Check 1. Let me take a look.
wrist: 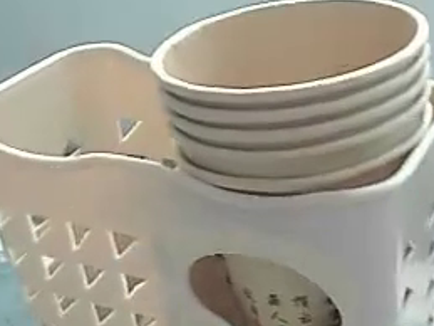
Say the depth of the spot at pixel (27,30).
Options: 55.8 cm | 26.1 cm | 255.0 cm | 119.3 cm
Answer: 55.8 cm
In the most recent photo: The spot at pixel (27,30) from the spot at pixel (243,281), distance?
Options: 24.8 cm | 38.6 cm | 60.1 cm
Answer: 38.6 cm
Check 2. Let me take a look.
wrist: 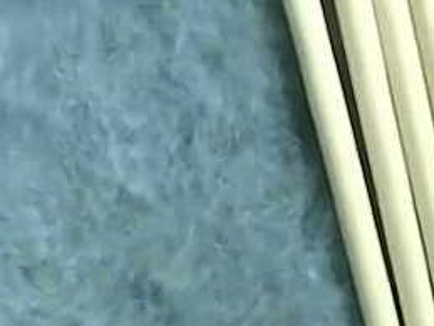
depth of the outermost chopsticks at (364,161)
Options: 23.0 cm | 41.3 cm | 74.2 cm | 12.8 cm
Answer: 12.8 cm
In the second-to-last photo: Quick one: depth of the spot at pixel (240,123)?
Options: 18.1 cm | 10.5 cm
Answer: 18.1 cm
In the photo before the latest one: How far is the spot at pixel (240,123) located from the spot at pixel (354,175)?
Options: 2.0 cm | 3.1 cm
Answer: 3.1 cm
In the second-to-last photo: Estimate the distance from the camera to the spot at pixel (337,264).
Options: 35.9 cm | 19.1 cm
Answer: 19.1 cm
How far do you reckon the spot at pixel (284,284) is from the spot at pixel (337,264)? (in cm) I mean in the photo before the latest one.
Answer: 2.4 cm
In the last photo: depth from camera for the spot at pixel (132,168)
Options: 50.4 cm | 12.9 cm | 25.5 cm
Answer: 12.9 cm
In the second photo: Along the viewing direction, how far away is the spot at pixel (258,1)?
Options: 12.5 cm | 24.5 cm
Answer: 12.5 cm
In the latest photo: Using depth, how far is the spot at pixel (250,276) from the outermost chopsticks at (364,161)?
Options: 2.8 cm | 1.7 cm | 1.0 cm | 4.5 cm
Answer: 2.8 cm
